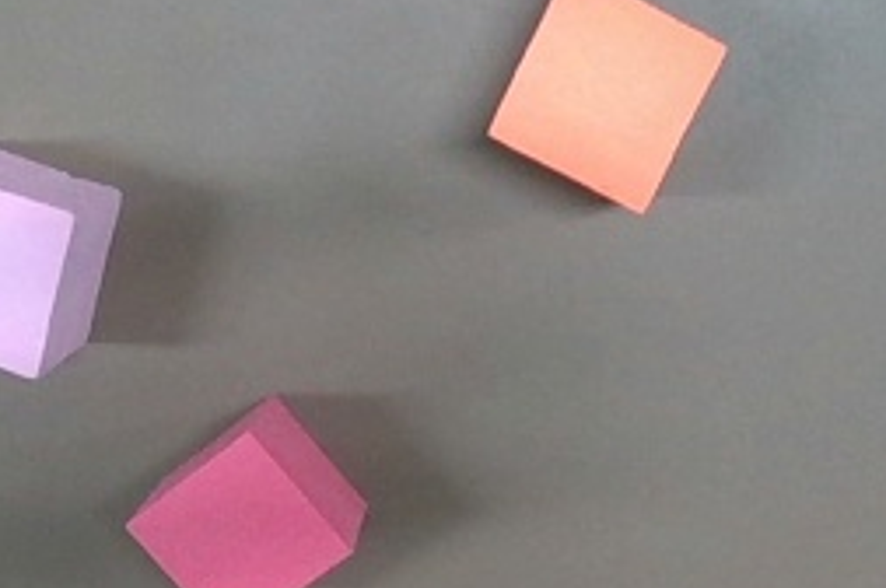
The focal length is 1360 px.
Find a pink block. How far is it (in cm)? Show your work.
Position in the image: (260, 512)
Opposite edges: (176, 583), (328, 459)
Span in the image = √((328 - 176)² + (583 - 459)²) = 196 px
Physical span ≈ 7.3 cm
Depth = focal length · physical span / span in the image = 1360 · 7.3 / 196 = 50.7 cm
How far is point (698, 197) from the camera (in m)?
0.514
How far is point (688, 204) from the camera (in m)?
0.516
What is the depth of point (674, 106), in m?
0.444
